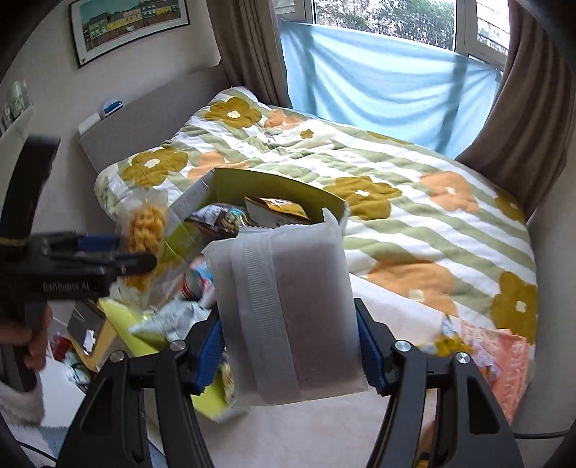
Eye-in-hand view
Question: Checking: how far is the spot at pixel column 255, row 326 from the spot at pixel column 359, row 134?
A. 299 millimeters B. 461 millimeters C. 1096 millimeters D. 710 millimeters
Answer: C

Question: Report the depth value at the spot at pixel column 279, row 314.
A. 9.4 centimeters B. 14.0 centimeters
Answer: A

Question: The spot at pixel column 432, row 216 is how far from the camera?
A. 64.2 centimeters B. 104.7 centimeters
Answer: A

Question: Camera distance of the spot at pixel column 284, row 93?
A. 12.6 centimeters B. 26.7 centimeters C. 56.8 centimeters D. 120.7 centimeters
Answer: D

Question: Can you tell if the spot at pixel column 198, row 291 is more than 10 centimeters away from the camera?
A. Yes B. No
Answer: A

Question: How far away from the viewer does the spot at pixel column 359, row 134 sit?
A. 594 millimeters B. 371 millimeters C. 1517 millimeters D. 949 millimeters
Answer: D

